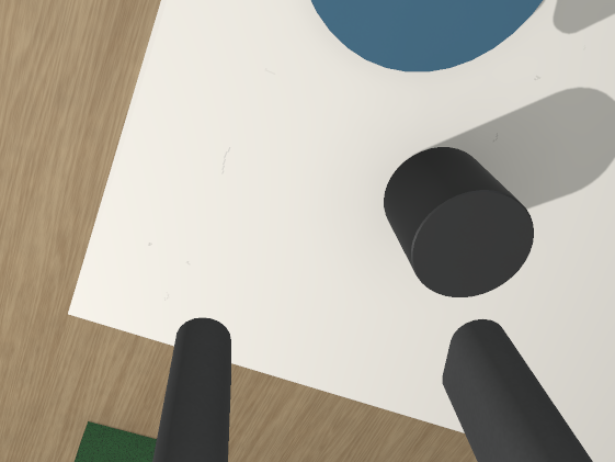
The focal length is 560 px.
Of the point at 208,273 and the cylinder near 456,223, the one closer to the gripper's fingertips is the cylinder near 456,223.
Measured along the approach axis, the fingertips are short of the point at 394,263 by 11.6 cm.
The lateral offset of the point at 394,263 from the gripper fingertips is 4.4 cm to the right.
To bring the tool in line with the point at 170,307, nudge it left.
The along-axis distance from the fingertips to the point at 170,307 works out to 11.5 cm.
